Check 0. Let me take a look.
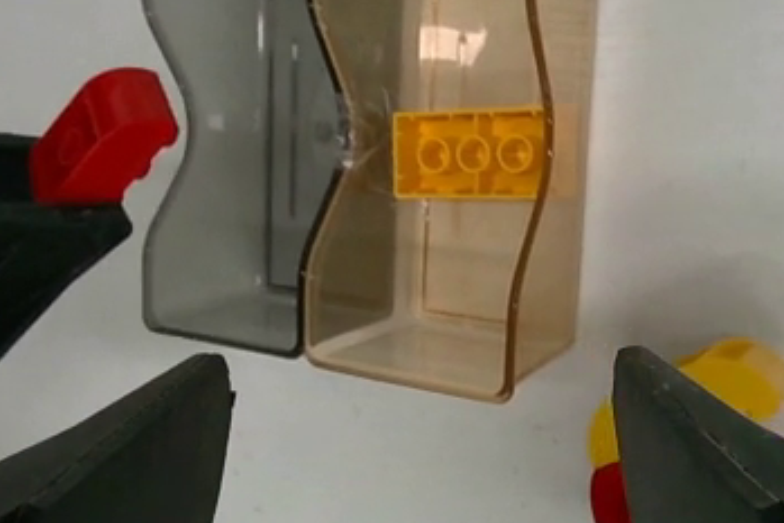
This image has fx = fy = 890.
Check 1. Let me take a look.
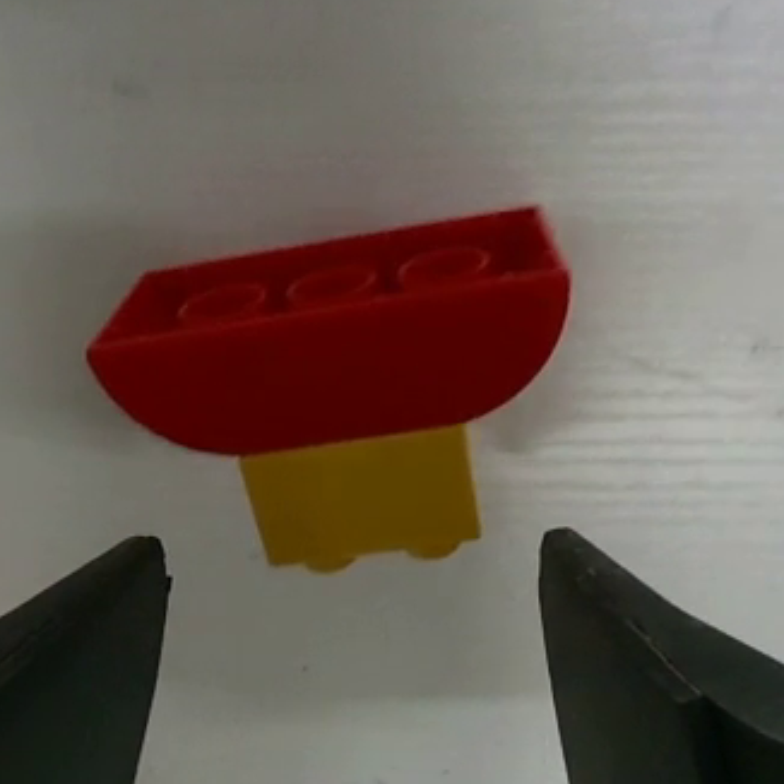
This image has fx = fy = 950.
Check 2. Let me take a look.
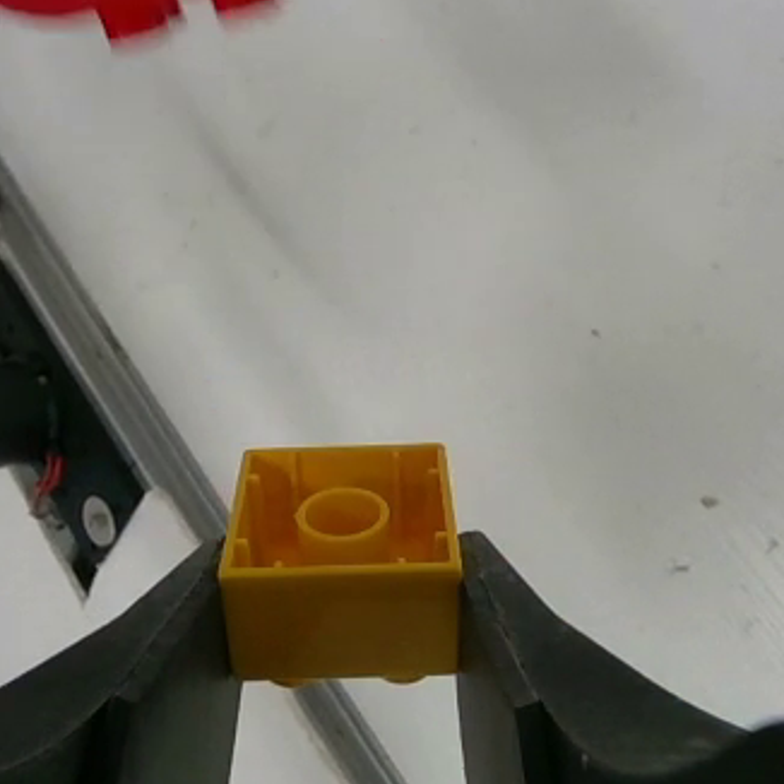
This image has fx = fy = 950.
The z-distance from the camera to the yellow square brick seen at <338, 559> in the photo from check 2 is 5.4 inches.
